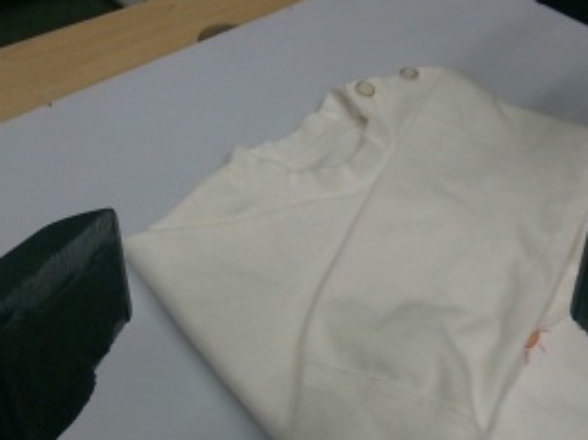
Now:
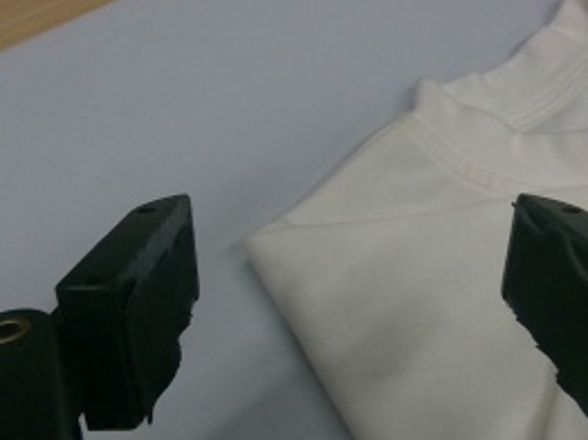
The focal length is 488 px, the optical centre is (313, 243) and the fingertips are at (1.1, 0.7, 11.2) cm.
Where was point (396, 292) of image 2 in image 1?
[220, 264]
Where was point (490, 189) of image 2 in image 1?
[277, 204]
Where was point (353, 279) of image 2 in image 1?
[192, 258]
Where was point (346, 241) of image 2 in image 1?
[187, 238]
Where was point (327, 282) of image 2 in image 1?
[177, 262]
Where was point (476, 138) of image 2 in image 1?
[268, 176]
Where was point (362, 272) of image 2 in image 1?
[199, 255]
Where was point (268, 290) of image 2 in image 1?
[138, 271]
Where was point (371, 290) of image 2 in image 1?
[204, 263]
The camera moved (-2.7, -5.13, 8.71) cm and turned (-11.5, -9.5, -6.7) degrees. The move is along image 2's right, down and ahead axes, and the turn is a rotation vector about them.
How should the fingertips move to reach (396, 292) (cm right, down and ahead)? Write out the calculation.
Same point in image 1: (220, 264)
Lens distortion: small
Corrected for the turn = (220, 264) rotated by (11.5, 9.5, 6.7) degrees = (305, 160)
Disparity in y = 160 - 292 = -132 px
Pixels from centre = 160 - 243 = -83 px
Depth = (focal length * move down - pixels from centre * move ahead) / disparity = (488 * (-5.13) - (-83) * 8.71) / (-132) = (-2503.44 - (-722.93)) / (-132) = -1780.51 / (-132) = 13.5 cm
Right of the camera = (x - centre x) * depth / focal length = (396 - 313) * 13.5 / 488 = 2.3 cm
Down from the camera = (y - centre y) * depth / focal length = (292 - 243) * 13.5 / 488 = 1.4 cm
Offset = (right, down, depth) - fingertips = (2.3, 1.4, 13.5) - (1.1, 0.7, 11.2) = (1.2, 0.7, 2.3) cm
Between the fingers? no
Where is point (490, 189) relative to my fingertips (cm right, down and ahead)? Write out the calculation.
Same point in image 1: (277, 204)
Lens distortion: small
Corrected for the turn = (277, 204) rotated by (11.5, 9.5, 6.7) degrees = (369, 103)
Disparity in x = 369 - 490 = -121 px
Pixels from centre = 369 - 313 = 56 px
Depth = (focal length * move right - pixels from centre * move ahead) / disparity = (488 * (-2.7) - 56 * 8.71) / (-121) = (-1317.6 - 487.76) / (-121) = -1805.36 / (-121) = 14.9 cm
Right of the camera = (x - centre x) * depth / focal length = (490 - 313) * 14.9 / 488 = 5.4 cm
Down from the camera = (y - centre y) * depth / focal length = (189 - 243) * 14.9 / 488 = -1.6 cm
Offset = (right, down, depth) - fingertips = (5.4, -1.6, 14.9) - (1.1, 0.7, 11.2) = (4.3, -2.3, 3.7) cm
Between the fingers? no
